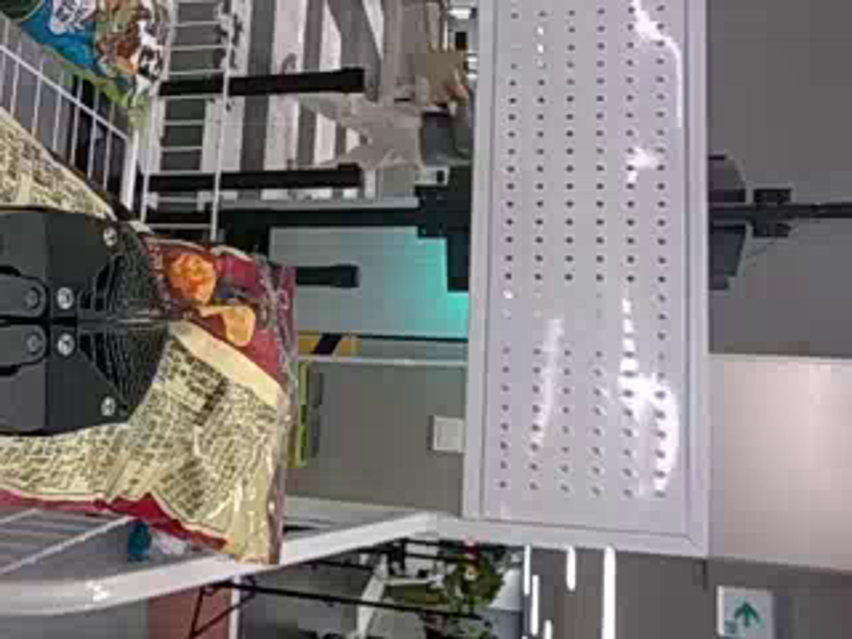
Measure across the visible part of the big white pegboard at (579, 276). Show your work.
Actual size ≈ 19.7 cm
Edges: (472, 276), (706, 276)
Size in pixels = 706 - 472 = 234 px
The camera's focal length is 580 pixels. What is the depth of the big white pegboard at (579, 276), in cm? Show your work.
Distance from the camera = focal length · actual size / size in pixels = 580 · 19.7 / 234 = 48.8 cm
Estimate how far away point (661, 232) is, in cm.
50.0
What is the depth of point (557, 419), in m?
0.493
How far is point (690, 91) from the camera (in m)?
0.516
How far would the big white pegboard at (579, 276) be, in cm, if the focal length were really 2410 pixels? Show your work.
Distance from the camera = focal length · actual size / size in pixels = 2410 · 19.7 / 234 = 202.9 cm
